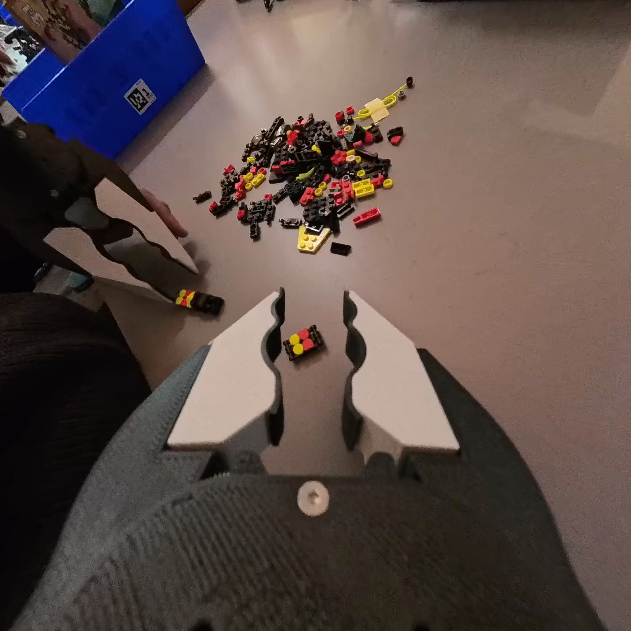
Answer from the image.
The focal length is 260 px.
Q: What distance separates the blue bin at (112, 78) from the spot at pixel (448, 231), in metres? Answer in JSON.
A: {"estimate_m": 0.52}
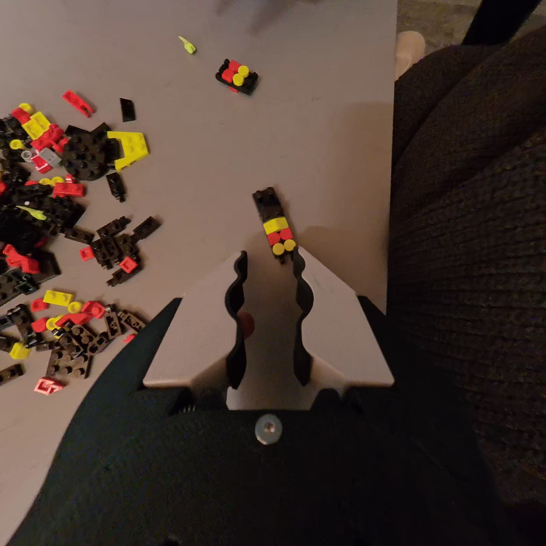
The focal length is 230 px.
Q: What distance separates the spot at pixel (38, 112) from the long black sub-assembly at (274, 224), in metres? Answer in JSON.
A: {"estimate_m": 0.19}
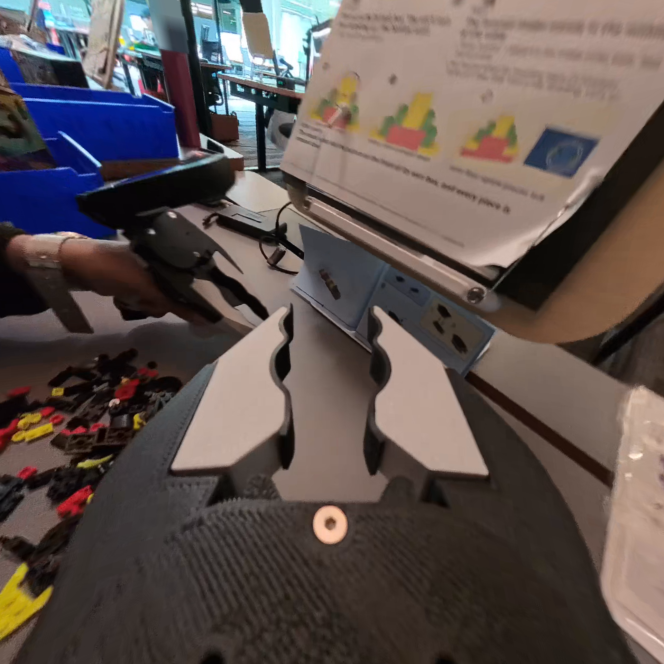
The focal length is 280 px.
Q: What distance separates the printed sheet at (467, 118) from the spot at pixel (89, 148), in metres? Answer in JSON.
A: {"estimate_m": 0.77}
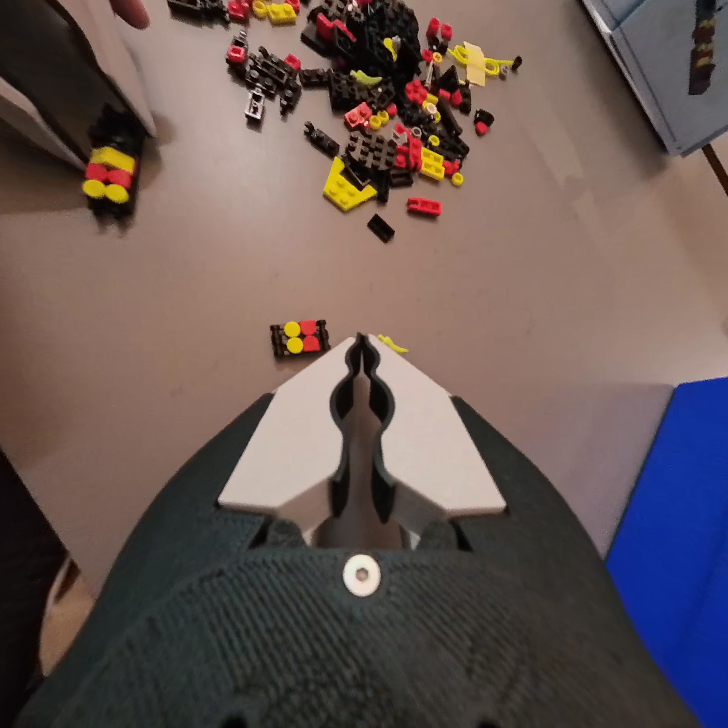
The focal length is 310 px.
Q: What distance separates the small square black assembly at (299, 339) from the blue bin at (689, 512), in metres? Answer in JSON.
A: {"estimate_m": 0.25}
